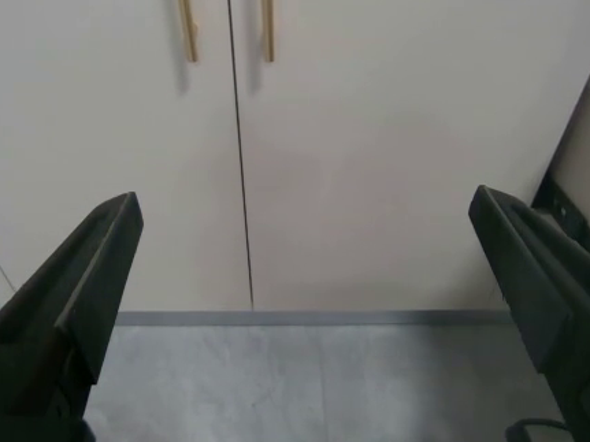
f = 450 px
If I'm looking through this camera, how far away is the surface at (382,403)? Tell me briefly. The camera sees the surface at (382,403) at a depth of 71.8 centimeters.
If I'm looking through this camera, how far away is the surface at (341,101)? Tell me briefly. The camera sees the surface at (341,101) at a depth of 50.0 centimeters.
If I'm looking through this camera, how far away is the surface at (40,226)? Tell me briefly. The camera sees the surface at (40,226) at a depth of 58.0 centimeters.
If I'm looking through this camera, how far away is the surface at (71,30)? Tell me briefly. The camera sees the surface at (71,30) at a depth of 42.7 centimeters.
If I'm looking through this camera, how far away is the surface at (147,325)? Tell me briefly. The camera sees the surface at (147,325) at a depth of 79.9 centimeters.
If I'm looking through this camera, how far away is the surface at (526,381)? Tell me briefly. The camera sees the surface at (526,381) at a depth of 75.4 centimeters.
